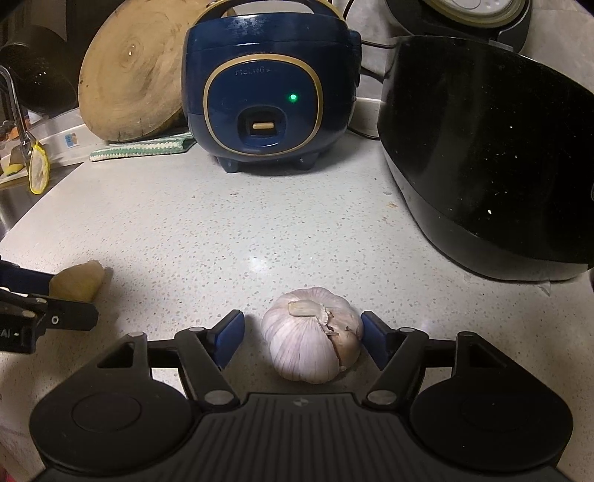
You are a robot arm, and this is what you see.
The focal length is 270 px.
* **the round wooden board located at (130, 78) depth estimate:** 36.4 centimetres
* **larger camera distance the glossy black appliance located at (483, 159) or the pale speckled stone countertop located at (259, 230):** The pale speckled stone countertop
* **the whole white garlic bulb located at (314, 336) observed depth:** 11.7 centimetres
* **camera-to-point at (459, 114) distance:** 14.6 centimetres
* **camera depth of the navy rice cooker located at (267, 93):** 22.4 centimetres
* **farther target (the point at (388, 237), the point at (349, 118)):** The point at (349, 118)
* **farther item, the point at (332, 347) vs the point at (91, 375):** The point at (332, 347)
